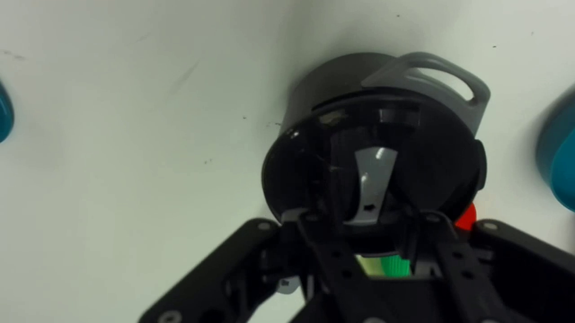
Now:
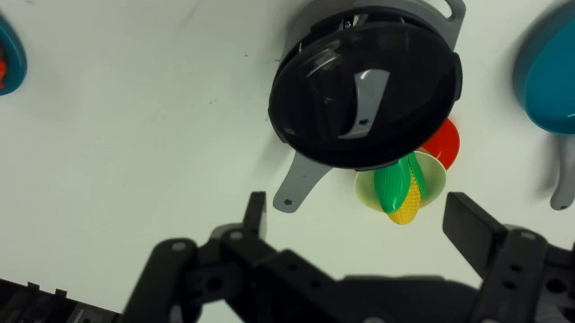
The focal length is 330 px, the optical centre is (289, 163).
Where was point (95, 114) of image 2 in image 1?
[82, 169]
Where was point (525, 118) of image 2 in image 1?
[550, 196]
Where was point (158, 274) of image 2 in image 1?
on the gripper
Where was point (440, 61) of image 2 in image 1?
[462, 147]
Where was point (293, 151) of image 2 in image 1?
hidden
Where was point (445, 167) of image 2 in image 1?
hidden
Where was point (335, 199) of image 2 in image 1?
hidden
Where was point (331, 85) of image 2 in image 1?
[334, 172]
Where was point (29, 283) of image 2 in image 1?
out of view
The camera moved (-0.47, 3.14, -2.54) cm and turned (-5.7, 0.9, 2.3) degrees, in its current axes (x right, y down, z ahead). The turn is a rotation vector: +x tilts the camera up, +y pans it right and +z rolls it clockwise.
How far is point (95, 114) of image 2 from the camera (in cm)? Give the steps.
Match in image 1: (82, 169)
Lens distortion: small
Corrected for the turn = (82, 169) rotated by (5.7, -0.9, -2.3) degrees = (74, 145)
Parallax in y = 145 − 114 = 31 px
Pixels from centre = 145 − 163 = -18 px
Depth = (focal length × move down − pixels from centre × move ahead) / parallax = (330 × 3.14 − (-18) × (-2.54)) / 31 = (1036.2 − 45.72) / 31 = 990.48 / 31 = 32.0 cm
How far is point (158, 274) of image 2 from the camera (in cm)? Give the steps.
Match in image 1: it moves with the camera, so can't triangulate
Depth ≈ 9.6 cm
